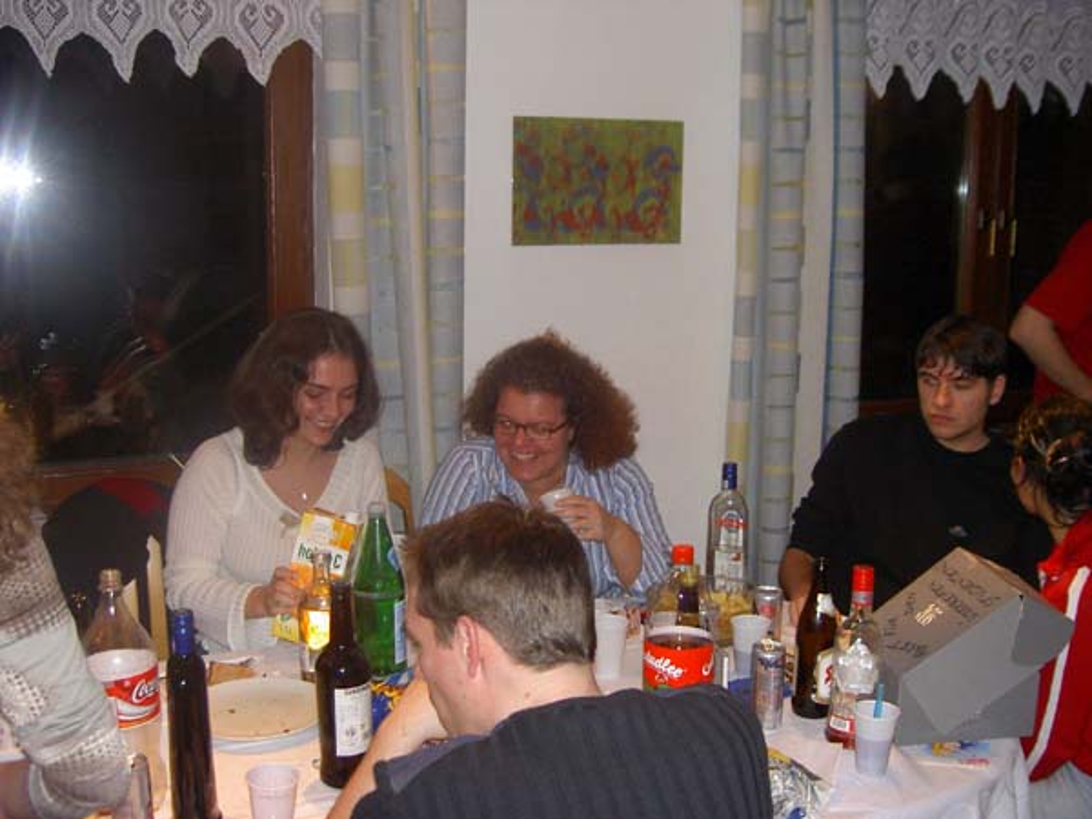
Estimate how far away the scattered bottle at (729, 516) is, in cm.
245.4
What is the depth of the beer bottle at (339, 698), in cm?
175.2
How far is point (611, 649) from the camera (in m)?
2.12
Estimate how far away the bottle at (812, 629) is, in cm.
194.9
